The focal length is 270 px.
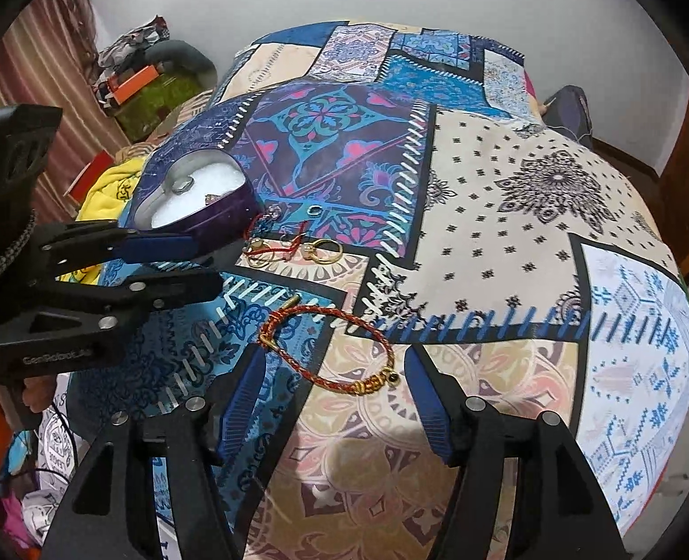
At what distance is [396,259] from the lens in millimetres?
171

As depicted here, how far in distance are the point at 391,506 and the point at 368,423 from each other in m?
0.042

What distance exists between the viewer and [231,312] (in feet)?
0.519

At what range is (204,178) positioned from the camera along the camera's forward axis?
200 mm

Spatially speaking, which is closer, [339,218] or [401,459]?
[401,459]

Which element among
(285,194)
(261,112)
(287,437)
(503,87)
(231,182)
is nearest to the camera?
(287,437)

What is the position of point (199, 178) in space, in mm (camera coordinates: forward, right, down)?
(202, -123, -87)

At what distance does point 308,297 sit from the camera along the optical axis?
16.0cm

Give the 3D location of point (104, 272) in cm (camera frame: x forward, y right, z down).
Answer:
(19.9, -24.0, -0.8)

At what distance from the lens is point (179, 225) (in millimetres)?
160

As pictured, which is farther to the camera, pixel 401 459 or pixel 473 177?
pixel 473 177

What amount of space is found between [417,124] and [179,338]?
0.253m

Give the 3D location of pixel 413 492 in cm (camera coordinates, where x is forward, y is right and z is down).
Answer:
(9.0, 3.1, 9.2)

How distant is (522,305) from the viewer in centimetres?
10.7

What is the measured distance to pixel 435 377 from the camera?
9.0 centimetres

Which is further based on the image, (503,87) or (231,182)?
(503,87)

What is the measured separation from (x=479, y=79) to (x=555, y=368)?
0.646 m

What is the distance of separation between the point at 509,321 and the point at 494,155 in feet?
0.542

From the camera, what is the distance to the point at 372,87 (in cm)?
27.1

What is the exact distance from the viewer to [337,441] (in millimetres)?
109

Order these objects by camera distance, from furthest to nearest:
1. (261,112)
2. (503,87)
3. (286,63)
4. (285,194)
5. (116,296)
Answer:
1. (286,63)
2. (503,87)
3. (261,112)
4. (285,194)
5. (116,296)

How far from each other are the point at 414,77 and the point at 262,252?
1.730 feet

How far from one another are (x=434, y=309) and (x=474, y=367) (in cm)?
3.9
